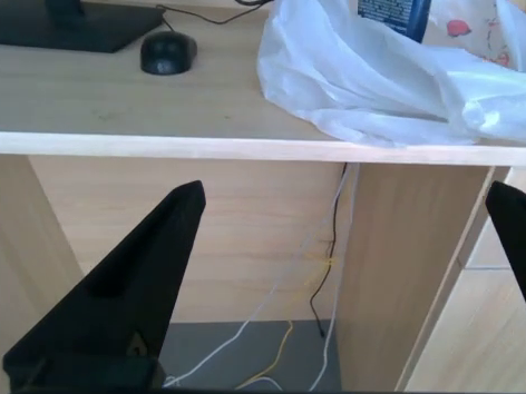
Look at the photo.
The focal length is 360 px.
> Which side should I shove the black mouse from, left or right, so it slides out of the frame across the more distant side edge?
left
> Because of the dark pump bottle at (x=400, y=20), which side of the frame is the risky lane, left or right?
right
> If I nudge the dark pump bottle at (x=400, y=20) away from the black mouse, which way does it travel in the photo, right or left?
right
